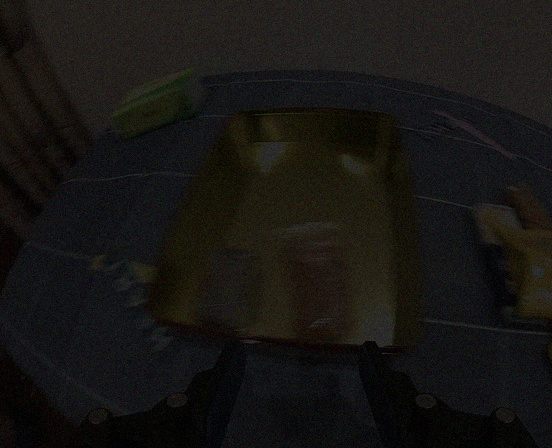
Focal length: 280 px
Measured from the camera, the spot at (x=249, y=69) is 495 mm away.
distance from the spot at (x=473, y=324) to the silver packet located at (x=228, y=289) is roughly 192 mm
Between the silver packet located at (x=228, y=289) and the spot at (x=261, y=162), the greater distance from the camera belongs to the spot at (x=261, y=162).
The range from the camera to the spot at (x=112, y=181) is 353 mm.
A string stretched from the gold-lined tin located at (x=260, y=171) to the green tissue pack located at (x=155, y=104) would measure 225 mm.
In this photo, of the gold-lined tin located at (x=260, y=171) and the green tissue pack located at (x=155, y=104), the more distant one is the green tissue pack.
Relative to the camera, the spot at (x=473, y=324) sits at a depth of 171 mm.
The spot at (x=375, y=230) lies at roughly 235 mm from the camera.
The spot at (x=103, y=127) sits 720 mm from the camera.
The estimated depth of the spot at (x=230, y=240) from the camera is 251 mm.
